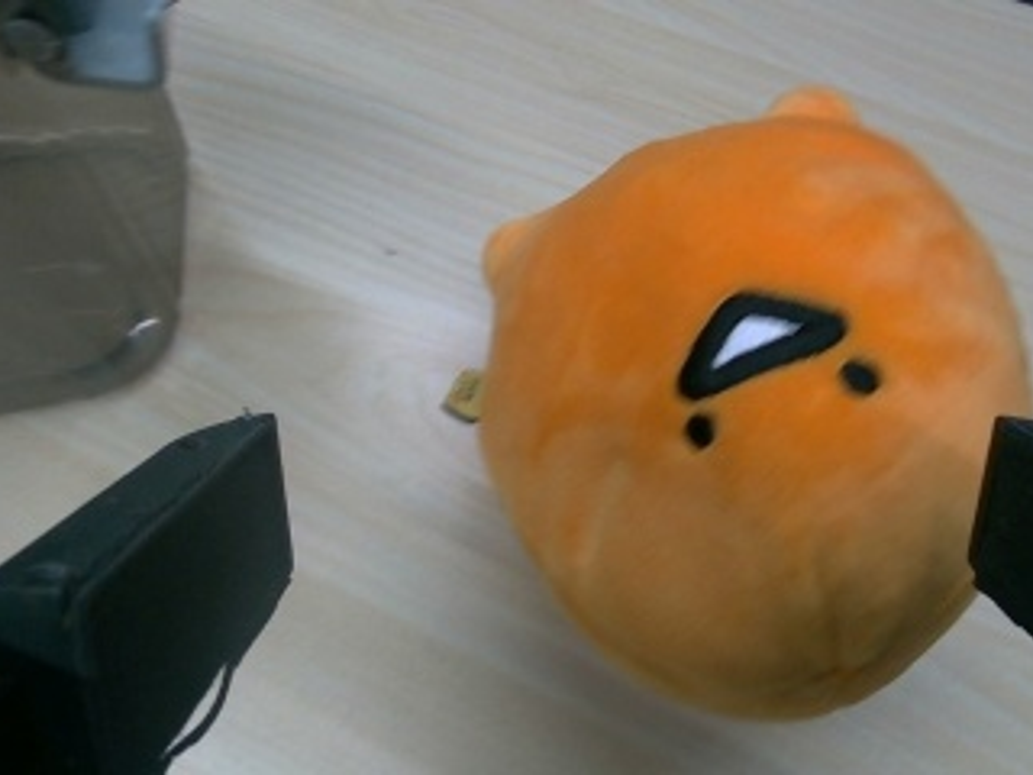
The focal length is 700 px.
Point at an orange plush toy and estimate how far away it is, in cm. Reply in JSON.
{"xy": [756, 369], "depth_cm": 11.4}
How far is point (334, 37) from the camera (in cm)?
31.8
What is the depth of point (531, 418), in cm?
14.8
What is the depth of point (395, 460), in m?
0.218
